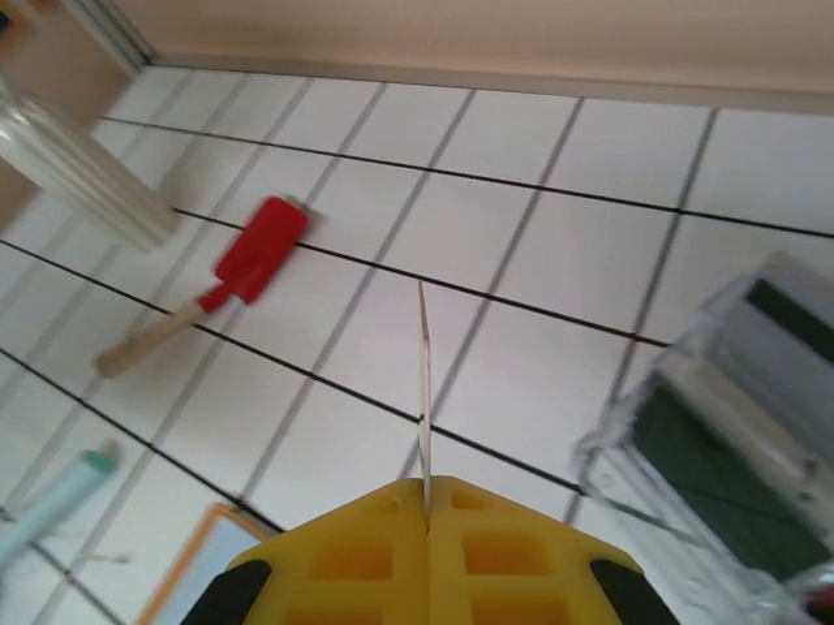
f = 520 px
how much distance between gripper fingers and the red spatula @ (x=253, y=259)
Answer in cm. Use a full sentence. The gap between the jaw tips and the red spatula @ (x=253, y=259) is about 38.4 centimeters.
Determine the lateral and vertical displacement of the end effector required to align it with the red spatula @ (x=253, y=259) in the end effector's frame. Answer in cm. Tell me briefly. You'd move 14.3 centimeters to the left and 7.9 centimeters down.
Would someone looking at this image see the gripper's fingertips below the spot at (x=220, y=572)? No.
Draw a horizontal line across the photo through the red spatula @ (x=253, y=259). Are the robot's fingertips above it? No.
